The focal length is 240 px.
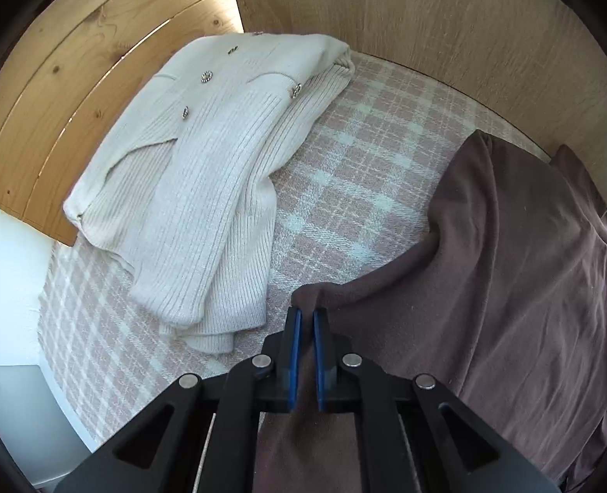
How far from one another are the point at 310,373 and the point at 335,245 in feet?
0.28

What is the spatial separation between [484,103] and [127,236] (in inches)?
14.99

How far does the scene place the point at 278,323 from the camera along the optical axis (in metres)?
0.15

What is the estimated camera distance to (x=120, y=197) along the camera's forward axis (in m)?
0.16

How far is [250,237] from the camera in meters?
0.15

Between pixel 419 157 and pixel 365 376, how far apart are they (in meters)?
0.17

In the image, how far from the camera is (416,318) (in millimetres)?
118

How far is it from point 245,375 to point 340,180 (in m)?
0.14

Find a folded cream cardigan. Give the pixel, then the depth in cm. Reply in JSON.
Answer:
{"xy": [197, 179], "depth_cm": 13.4}

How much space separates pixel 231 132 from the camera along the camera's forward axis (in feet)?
0.44

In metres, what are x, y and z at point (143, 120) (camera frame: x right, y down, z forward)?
(-0.154, -0.122, 0.169)

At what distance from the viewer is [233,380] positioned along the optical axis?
6.3cm

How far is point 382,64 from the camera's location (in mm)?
196

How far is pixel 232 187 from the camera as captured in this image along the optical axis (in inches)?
5.26

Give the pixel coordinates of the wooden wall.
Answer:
(422,39)

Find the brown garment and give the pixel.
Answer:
(519, 264)

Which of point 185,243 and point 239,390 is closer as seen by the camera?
point 239,390

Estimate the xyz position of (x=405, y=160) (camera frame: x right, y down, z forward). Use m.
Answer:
(0.081, -0.068, 0.169)

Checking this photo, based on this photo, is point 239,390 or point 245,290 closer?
point 239,390
